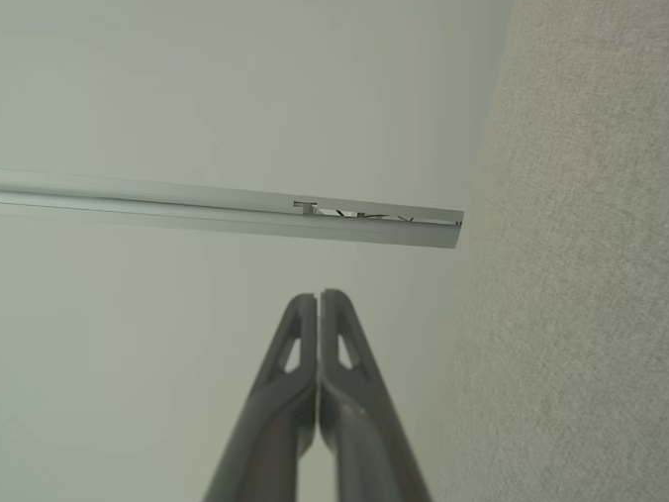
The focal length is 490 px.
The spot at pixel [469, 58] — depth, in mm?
681
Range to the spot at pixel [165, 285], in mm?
769
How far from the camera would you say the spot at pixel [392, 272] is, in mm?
791
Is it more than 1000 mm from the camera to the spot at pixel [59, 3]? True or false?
False
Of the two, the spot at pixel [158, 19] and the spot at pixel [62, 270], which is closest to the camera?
spot at pixel [158, 19]
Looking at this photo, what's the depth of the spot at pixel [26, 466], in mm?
876
